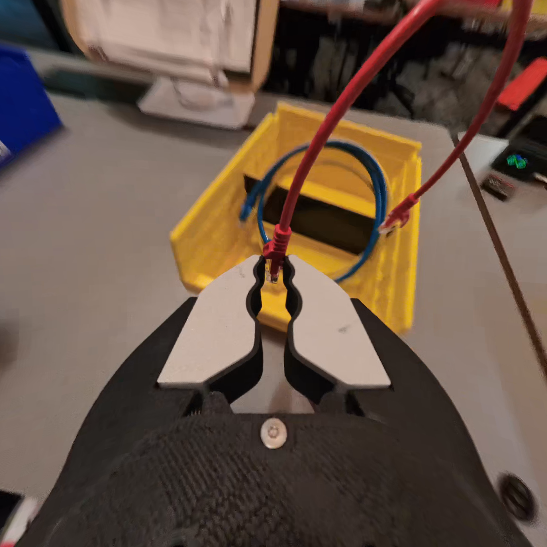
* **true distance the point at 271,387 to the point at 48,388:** 0.217 m
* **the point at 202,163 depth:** 0.413 m
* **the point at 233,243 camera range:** 0.317 m
